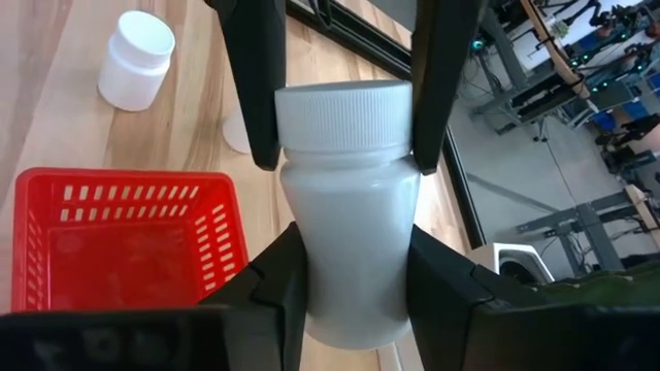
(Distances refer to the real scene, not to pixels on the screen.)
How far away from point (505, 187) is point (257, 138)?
3361 mm

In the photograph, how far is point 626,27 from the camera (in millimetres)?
2783

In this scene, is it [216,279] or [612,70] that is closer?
[216,279]

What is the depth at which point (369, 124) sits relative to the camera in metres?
0.072

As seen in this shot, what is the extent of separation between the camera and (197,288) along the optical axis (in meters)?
0.243

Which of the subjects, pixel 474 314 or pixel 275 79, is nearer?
pixel 474 314

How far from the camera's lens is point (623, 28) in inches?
109.98

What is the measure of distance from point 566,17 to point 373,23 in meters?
3.439

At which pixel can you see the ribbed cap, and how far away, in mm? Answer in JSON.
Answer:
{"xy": [304, 108], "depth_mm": 72}

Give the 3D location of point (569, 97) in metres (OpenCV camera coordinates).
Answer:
(2.204, -0.785, 3.028)

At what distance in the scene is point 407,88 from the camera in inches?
2.99

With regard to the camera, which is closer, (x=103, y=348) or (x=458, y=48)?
(x=103, y=348)

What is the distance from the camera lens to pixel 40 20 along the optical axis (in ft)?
0.827

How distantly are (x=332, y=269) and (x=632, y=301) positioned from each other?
0.240 metres

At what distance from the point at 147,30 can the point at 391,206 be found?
0.231 m

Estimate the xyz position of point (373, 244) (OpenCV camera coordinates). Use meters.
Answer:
(0.011, 0.015, 0.080)

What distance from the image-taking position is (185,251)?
0.249 m

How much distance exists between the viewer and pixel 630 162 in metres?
3.870
